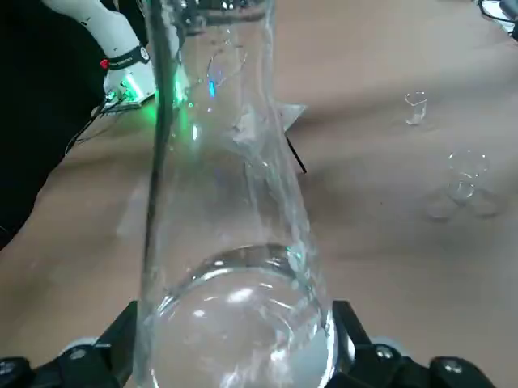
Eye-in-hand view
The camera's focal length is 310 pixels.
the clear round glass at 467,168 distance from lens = 49.7 cm
